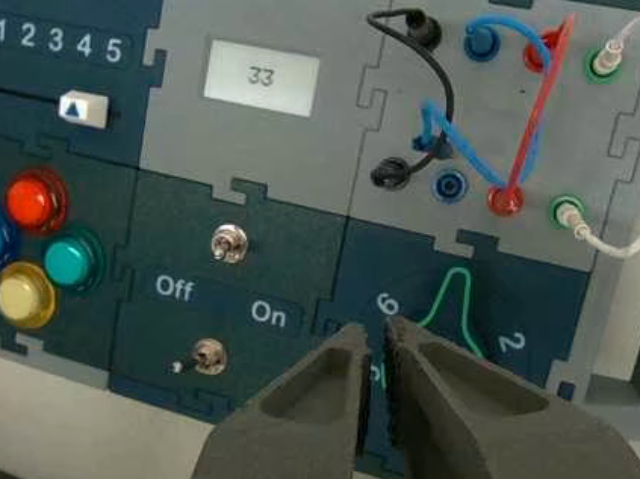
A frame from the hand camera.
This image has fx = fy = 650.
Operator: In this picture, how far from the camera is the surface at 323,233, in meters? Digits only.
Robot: 0.271
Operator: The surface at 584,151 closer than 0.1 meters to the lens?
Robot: no
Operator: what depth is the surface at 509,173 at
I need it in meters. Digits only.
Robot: 0.247
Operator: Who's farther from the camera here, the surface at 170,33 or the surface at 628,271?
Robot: surface at 628,271
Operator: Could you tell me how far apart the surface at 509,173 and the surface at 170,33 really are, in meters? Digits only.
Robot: 0.155
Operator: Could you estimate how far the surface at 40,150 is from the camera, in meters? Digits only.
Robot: 0.304
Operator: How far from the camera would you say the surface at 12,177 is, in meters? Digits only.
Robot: 0.310
